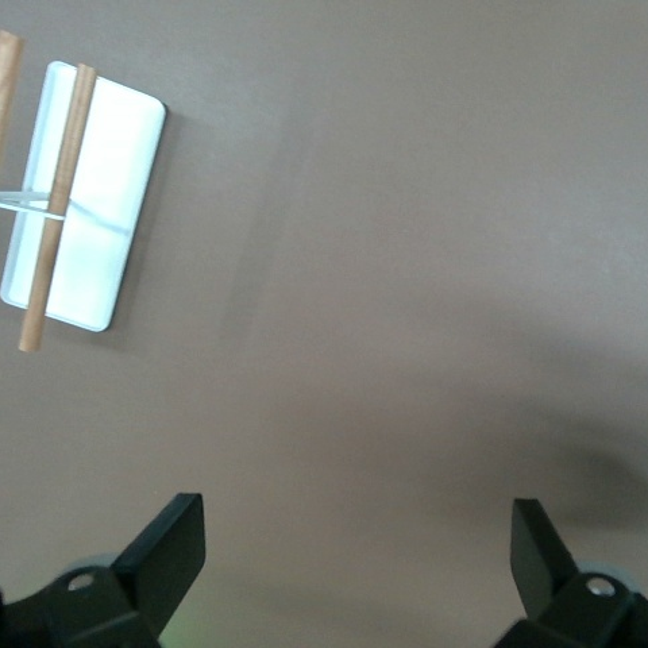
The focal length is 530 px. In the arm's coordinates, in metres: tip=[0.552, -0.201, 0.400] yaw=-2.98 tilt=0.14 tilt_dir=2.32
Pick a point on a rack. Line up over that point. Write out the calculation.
Rack: at (64, 204)
Going straight down, the gripper lands at: (353, 313)
Offset right in the picture ≈ -0.231 m
Offset up in the picture ≈ 0.114 m
Picture right, in the arm's axes = (cos(yaw), sin(yaw)) = (cos(-2.98), sin(-2.98)) = (-0.987, -0.161)
Picture up, in the arm's axes = (-sin(yaw), cos(yaw)) = (0.161, -0.987)
Move = offset right · picture right + offset up · picture up = -0.231 · (-0.987, -0.161) + 0.114 · (0.161, -0.987) = (0.246, -0.075) m
New position = tip + move = (0.552, -0.201) + (0.246, -0.075) = (0.798, -0.276) m
Distance to move = √(0.246² + (-0.075)²) = 0.257 m
Lined up before the move (within 0.02 m)? 0.257 ≥ 0.02, so no
